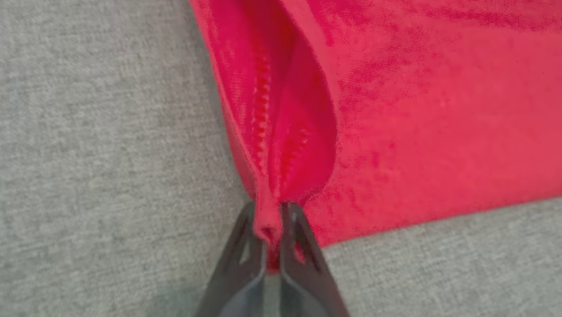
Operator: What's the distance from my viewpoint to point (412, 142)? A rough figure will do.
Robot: 12 cm.
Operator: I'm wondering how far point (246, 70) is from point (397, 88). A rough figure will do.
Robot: 5 cm.
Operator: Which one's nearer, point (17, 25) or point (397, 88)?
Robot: Point (17, 25).
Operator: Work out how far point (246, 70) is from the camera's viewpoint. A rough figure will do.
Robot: 11 cm.
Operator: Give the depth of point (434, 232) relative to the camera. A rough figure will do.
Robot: 11 cm.
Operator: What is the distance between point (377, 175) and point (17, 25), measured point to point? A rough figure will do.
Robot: 11 cm.
